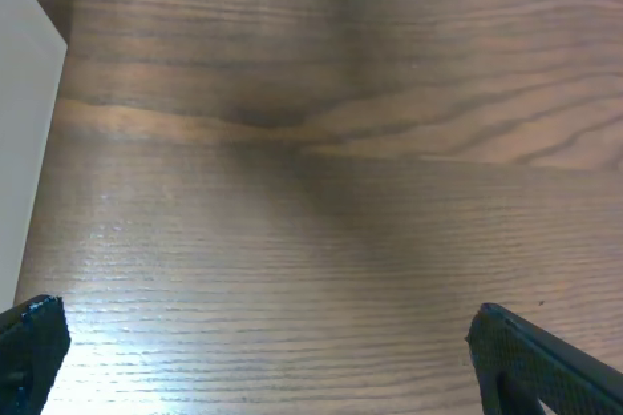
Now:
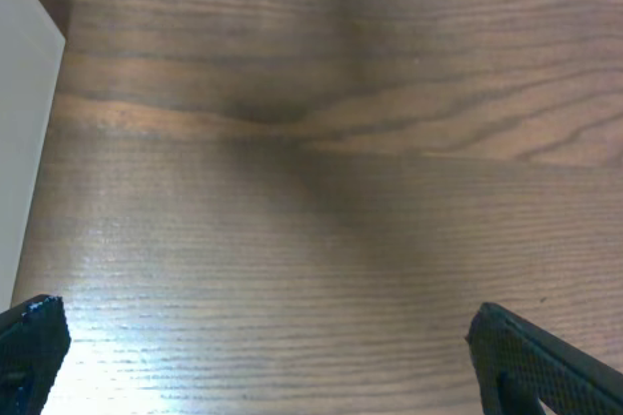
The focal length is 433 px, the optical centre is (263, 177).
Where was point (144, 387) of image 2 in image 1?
[144, 390]
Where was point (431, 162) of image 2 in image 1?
[429, 166]
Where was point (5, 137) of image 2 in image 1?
[8, 142]
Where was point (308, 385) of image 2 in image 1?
[308, 387]
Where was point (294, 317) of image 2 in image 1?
[294, 320]
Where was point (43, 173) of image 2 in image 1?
[45, 177]
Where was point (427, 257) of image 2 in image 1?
[426, 260]
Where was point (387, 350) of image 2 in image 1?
[386, 353]
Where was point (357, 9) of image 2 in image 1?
[357, 15]
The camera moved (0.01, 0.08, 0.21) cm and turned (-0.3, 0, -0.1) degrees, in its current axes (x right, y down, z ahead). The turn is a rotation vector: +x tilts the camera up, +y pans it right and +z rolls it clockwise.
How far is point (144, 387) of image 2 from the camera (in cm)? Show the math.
In image 1: (144, 390)
Lens distortion: small
With the camera's turn undone = (144, 390) rotated by (0.3, 0, 0.1) degrees = (144, 387)
Shift in x = 144 − 144 = 0 px, too small to triangulate
Depth by eye ≈ 22.3 cm
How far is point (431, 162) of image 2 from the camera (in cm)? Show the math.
In image 1: (429, 166)
Lens distortion: small
With the camera's turn undone = (429, 166) rotated by (0.3, 0, 0.1) degrees = (429, 164)
Shift in x = 429 − 431 = -2 px, too small to triangulate
Depth by eye ≈ 26.5 cm
